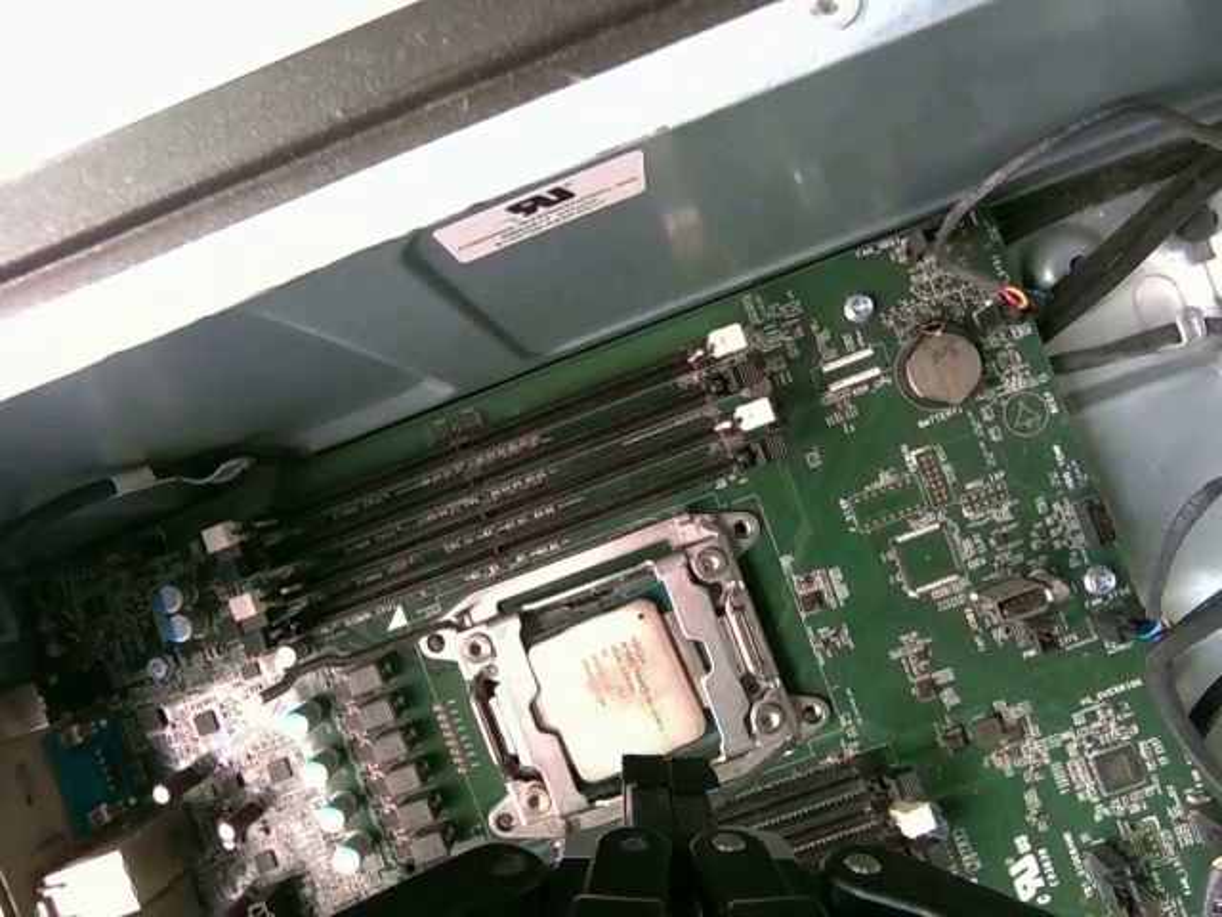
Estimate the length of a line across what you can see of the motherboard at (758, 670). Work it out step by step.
True size ≈ 28.6 cm
Opposite edges: (189, 865), (1122, 547)
Size in the image = √((1122 − 189)² + (865 − 547)²) = 986 px
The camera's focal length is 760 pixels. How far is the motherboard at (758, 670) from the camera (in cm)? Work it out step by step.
Distance = focal length × true size / size in the image = 760 × 28.6 / 986 = 22.0 cm
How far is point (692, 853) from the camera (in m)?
0.111
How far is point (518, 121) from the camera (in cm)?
6.8
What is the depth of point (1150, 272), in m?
0.224
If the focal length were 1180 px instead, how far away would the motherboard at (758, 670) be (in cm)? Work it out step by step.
Distance = focal length × true size / size in the image = 1180 × 28.6 / 986 = 34.2 cm
